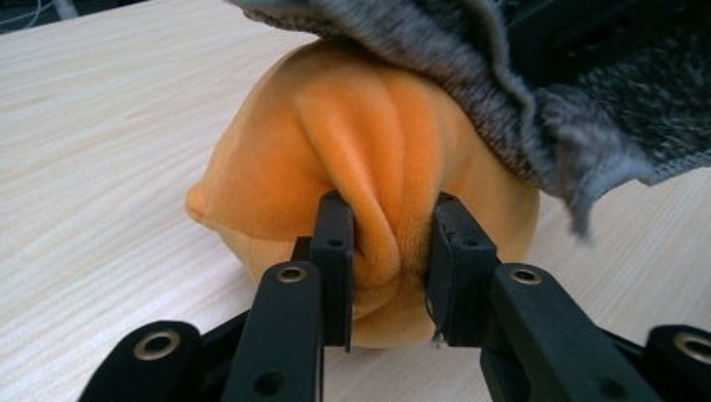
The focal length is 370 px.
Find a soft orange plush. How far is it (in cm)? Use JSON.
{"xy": [349, 126], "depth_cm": 9.2}
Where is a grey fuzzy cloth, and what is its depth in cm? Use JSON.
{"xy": [602, 129], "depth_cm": 9.2}
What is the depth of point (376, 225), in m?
0.09
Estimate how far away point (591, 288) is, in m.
0.20
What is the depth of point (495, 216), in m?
0.12
